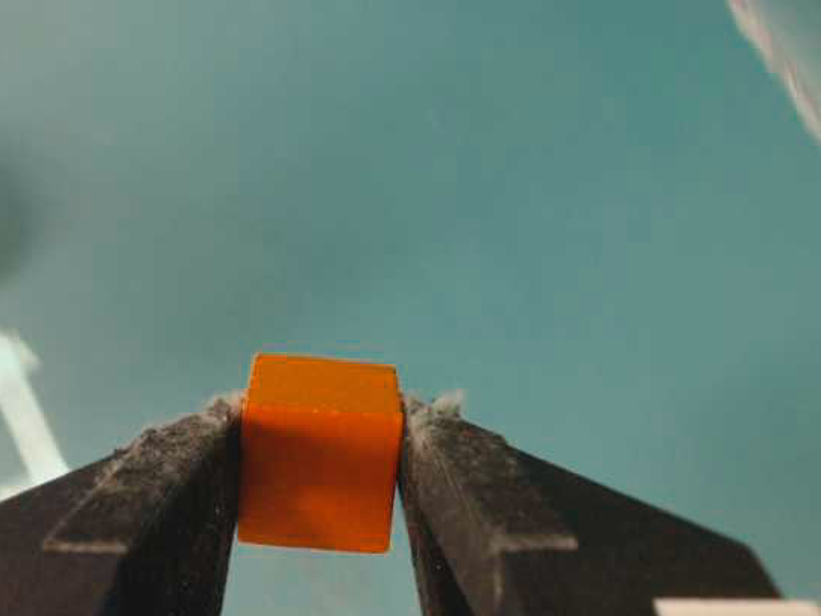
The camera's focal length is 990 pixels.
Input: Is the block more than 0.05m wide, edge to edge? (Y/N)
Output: N
